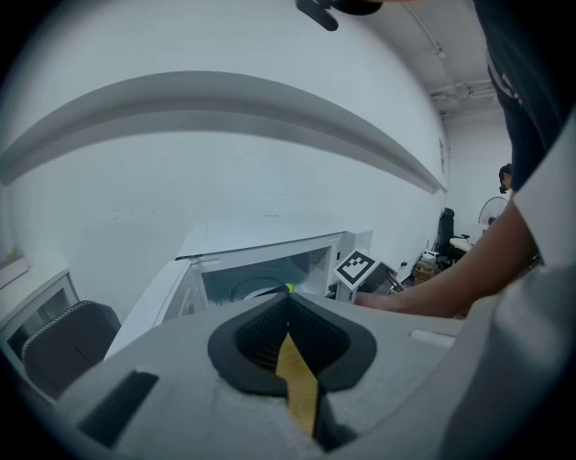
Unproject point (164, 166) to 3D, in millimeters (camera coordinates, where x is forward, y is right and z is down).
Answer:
(392, -470, -238)

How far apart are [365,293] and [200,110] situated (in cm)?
77.2

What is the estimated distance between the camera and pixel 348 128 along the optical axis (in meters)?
0.64

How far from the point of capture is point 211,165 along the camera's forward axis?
1.535ft

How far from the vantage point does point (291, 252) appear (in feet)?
0.86

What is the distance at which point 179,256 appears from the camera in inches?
6.48

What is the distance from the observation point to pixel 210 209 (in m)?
0.50

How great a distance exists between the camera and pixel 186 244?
0.683ft

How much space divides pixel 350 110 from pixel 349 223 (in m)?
0.64

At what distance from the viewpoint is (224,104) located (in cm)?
41.9

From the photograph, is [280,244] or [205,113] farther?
[205,113]

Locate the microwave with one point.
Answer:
(267,261)

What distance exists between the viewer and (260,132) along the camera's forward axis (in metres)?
0.51

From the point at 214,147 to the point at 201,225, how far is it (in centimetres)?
31.4

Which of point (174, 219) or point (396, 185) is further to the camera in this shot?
point (396, 185)

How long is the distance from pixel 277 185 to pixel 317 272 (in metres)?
0.41

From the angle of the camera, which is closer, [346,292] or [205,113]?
[346,292]

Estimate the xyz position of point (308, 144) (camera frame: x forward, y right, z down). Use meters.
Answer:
(0.614, 0.100, -0.423)
